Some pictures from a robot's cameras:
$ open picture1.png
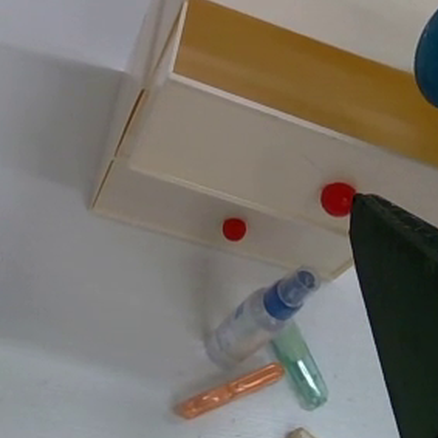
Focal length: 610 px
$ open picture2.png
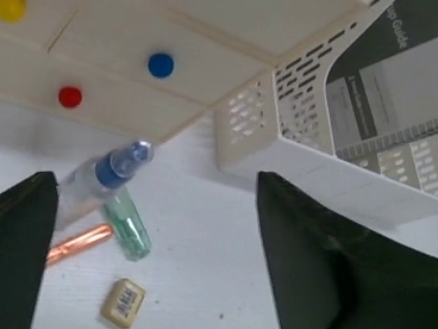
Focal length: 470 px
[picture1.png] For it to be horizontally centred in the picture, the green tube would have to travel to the left.
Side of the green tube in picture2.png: left.
